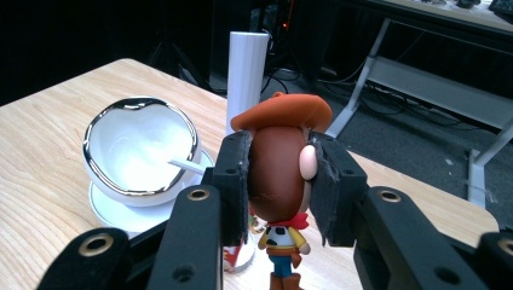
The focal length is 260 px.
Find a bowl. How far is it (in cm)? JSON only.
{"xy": [142, 133], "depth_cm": 35.5}
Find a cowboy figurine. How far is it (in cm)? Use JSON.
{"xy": [280, 120], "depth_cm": 10.0}
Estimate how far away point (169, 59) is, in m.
1.547
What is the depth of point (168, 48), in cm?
150.2
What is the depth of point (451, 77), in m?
1.495
